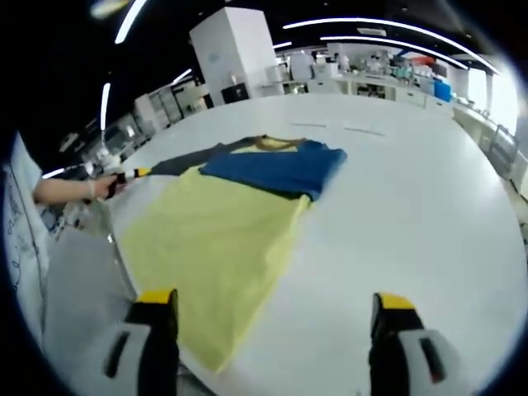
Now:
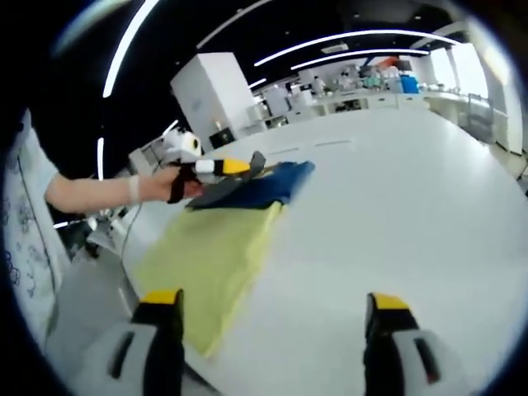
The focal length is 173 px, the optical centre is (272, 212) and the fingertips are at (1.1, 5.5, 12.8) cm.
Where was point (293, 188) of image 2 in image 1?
[325, 179]
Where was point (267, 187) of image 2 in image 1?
[297, 173]
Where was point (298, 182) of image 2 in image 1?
[330, 172]
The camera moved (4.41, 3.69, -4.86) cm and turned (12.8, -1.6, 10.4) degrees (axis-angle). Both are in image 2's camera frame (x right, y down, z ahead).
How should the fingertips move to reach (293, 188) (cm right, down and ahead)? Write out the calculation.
In image 1: (325, 179)
Lens distortion: small
Corrected for the turn = (325, 179) rotated by (-12.8, 1.6, -10.4) degrees = (326, 208)
Disparity in x = 326 - 293 = 33 px
Pixels from centre = 326 - 272 = 54 px
Depth = (focal length * move right - pixels from centre * move ahead) / disparity = (173 * 4.41 - 54 * (-4.86)) / 33 = (762.93 - (-262.44)) / 33 = 1025.37 / 33 = 31.1 cm
Right of the camera = (x - centre x) * depth / focal length = (293 - 272) * 31.1 / 173 = 3.8 cm
Down from the camera = (y - centre y) * depth / focal length = (188 - 212) * 31.1 / 173 = -4.3 cm
Offset = (right, down, depth) - fingertips = (3.8, -4.3, 31.1) - (1.1, 5.5, 12.8) = (2.7, -9.8, 18.3) cm
Between the fingers? no
